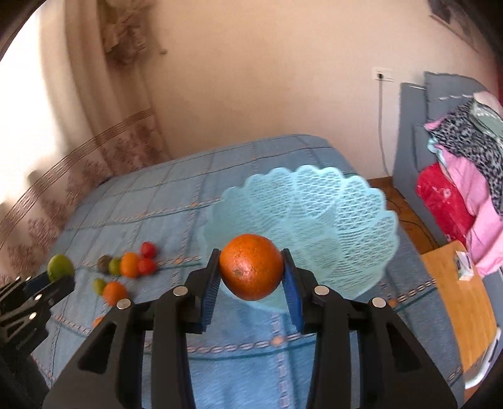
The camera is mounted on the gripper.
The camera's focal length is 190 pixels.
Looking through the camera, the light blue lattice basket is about 9.2 inches away.
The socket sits 32.0 inches from the camera.
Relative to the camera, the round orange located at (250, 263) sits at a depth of 3.9 inches.
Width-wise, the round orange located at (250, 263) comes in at 1.5 inches.
